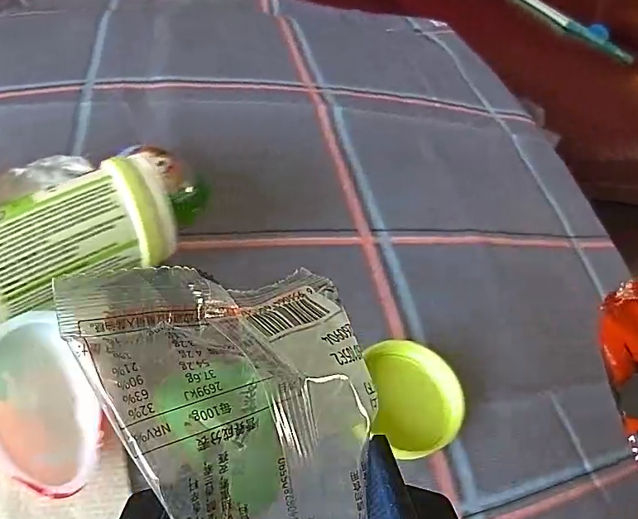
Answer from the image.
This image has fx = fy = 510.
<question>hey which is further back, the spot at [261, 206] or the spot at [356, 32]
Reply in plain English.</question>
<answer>When the spot at [261, 206] and the spot at [356, 32] are compared by camera distance, the farther is the spot at [356, 32].</answer>
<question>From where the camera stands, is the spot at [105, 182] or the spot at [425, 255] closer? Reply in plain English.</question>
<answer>Of the spot at [425, 255] and the spot at [105, 182], the one nearer the lens is the spot at [105, 182].</answer>
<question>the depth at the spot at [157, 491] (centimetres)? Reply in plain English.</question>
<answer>The distance between the lens and the spot at [157, 491] is 8.3 cm.</answer>
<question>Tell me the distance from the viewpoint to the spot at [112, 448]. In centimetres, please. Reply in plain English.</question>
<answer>The spot at [112, 448] lies at roughly 17.9 cm from the camera.</answer>
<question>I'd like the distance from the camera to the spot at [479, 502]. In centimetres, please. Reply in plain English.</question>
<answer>Along the camera's viewing axis, the spot at [479, 502] is 20.4 cm out.</answer>
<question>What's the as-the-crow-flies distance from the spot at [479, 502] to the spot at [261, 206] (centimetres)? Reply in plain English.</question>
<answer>Measured point to point, the spot at [479, 502] and the spot at [261, 206] are 19.2 cm apart.</answer>
